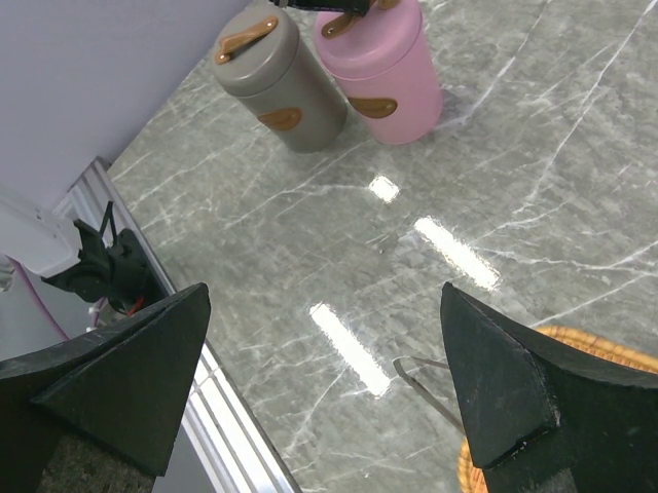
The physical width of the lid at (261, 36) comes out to 0.101 m.
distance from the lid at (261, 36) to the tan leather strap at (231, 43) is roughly 0.033 m
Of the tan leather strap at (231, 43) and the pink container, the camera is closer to the pink container.
